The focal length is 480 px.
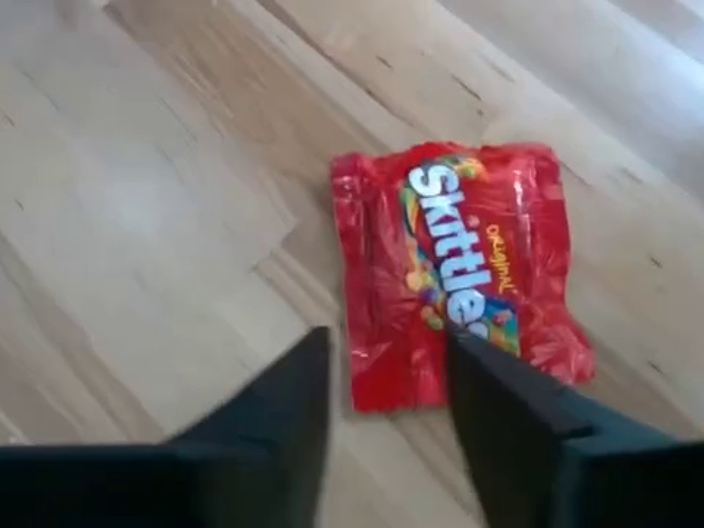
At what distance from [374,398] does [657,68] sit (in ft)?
0.492

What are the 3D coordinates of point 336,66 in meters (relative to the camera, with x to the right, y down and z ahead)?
(-0.006, -0.070, 0.170)

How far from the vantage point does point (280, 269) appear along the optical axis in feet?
0.495

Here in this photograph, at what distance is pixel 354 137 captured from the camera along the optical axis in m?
0.162

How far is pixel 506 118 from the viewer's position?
0.533 feet

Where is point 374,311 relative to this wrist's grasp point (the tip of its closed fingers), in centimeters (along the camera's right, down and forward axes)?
(-0.4, -0.5, 3.1)

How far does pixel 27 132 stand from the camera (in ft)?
0.546

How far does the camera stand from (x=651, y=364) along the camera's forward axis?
0.140 metres

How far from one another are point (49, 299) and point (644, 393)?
0.604ft

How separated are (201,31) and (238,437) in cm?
16.4

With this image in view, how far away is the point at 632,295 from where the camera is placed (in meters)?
0.145

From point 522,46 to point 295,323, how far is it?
12.6 cm

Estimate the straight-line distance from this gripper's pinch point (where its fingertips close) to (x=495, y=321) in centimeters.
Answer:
4.0

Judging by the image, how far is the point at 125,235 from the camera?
15.5cm

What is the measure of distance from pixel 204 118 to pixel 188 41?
3.3 centimetres

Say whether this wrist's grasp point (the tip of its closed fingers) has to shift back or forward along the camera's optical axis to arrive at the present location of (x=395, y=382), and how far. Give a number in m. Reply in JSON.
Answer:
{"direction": "forward", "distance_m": 0.026}

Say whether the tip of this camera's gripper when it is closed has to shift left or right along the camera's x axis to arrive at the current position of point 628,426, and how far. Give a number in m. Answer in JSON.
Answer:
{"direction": "right", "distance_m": 0.027}

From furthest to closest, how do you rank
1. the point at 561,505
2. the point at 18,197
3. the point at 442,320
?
the point at 18,197
the point at 442,320
the point at 561,505

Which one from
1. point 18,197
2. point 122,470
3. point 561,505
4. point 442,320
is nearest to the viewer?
point 122,470

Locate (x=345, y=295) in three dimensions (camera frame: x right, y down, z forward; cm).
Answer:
(-0.2, 0.9, 14.3)

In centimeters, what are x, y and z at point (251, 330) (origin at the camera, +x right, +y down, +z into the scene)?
(-3.1, 2.0, 14.6)

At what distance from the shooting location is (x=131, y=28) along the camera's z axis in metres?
0.177

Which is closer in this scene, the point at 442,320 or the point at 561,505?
the point at 561,505

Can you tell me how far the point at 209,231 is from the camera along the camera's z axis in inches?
6.10

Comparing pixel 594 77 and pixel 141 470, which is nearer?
pixel 141 470

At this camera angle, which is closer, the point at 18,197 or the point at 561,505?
the point at 561,505

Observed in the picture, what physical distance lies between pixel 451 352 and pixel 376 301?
0.043 m
